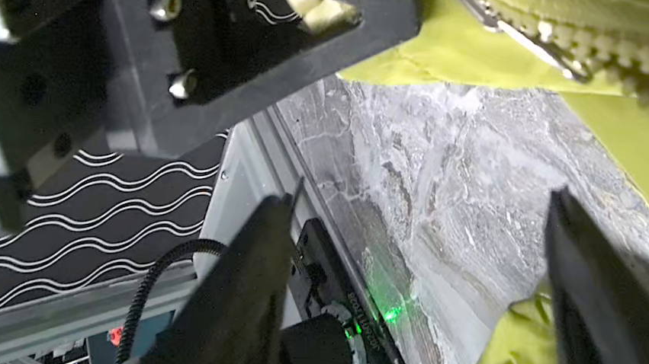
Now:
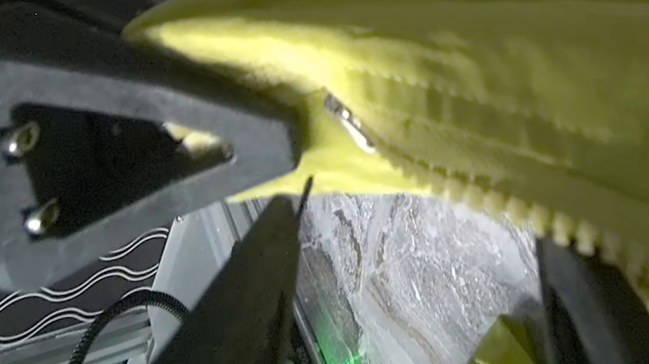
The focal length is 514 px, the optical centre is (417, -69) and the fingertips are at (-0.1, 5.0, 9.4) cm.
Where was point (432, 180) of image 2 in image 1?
[580, 37]
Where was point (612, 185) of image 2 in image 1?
out of view
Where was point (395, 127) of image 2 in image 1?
out of view
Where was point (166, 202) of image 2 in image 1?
[296, 70]
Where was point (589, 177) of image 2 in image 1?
out of view
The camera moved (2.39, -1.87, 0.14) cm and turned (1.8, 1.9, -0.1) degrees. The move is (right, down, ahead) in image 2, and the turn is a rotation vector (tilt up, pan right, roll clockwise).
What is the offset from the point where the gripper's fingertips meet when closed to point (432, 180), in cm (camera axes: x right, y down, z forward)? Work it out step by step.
In image 1: (580, 37)
Lens distortion: small
With the camera's turn undone = (580, 37) rotated by (-1.8, -1.9, 0.1) degrees = (562, 53)
Parallax in x = 562 - 432 = 130 px
Pixels from centre = 562 - 417 = 145 px
Depth = (focal length * move right - pixels from centre * move ahead) / parallax = (514 * 2.39 - 145 * 0.14) / 130 = (1228.46 - 20.3) / 130 = 1208.16 / 130 = 9.3 cm
Right of the camera ~ 0.3 cm
Down from the camera ~ 4.2 cm
Offset = (right, down, depth) - fingertips = (0.3, 4.2, 9.3) - (-0.1, 5.0, 9.4) = (0.4, -0.8, -0.1) cm
Between the fingers? yes
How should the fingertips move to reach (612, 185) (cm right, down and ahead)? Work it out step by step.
In image 1: out of view, so can't triangulate
Estimated depth ~ 8.1 cm
Right of the camera ~ 3.1 cm
Down from the camera ~ 3.8 cm
Offset = (right, down, depth) - fingertips = (3.1, 3.8, 8.1) - (-0.1, 5.0, 9.4) = (3.2, -1.2, -1.3) cm
Between the fingers? maybe
